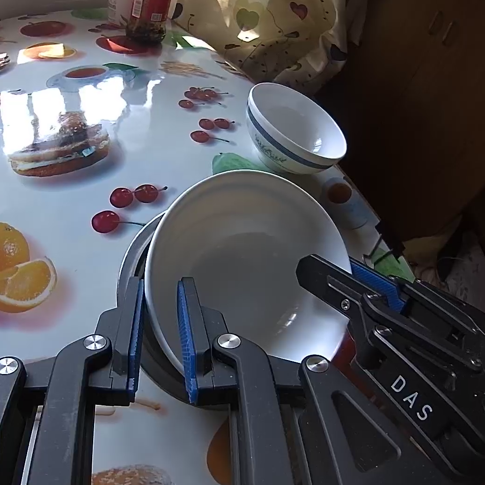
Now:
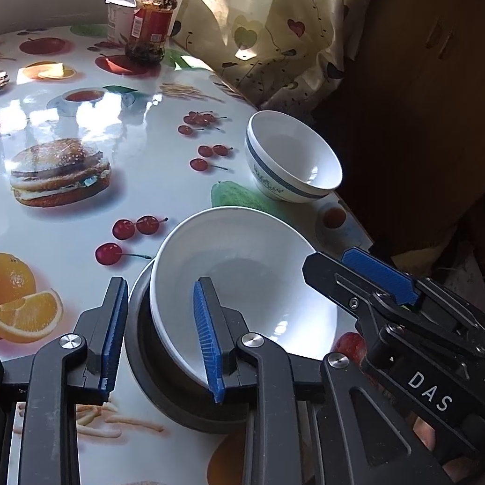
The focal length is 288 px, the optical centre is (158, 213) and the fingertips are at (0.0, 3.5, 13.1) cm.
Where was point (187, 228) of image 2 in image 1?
[187, 200]
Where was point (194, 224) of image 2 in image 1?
[195, 195]
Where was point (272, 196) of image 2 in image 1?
[275, 168]
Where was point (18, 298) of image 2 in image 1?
[11, 267]
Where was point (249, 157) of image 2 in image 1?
[251, 128]
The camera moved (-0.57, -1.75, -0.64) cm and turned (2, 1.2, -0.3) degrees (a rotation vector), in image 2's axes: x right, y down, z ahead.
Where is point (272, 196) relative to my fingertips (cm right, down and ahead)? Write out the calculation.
Same point in image 1: (275, 168)
Lens distortion: too large to triangulate
Depth ≈ 27.9 cm
Right of the camera ≈ 11.8 cm
Down from the camera ≈ -1.7 cm
Offset = (right, down, depth) - fingertips = (11.8, -1.7, 27.9) - (0.0, 3.5, 13.1) = (11.8, -5.2, 14.8) cm
If I closed now, would that point be between the fingertips? no
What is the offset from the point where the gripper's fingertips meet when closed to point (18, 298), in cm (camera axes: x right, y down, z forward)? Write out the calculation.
Same point in image 1: (11, 267)
Lens distortion: too large to triangulate
Depth ≈ 17.5 cm
Right of the camera ≈ -9.6 cm
Down from the camera ≈ 5.9 cm
Offset = (right, down, depth) - fingertips = (-9.6, 5.9, 17.5) - (0.0, 3.5, 13.1) = (-9.6, 2.4, 4.4) cm
If I closed now, would that point be between the fingertips? no
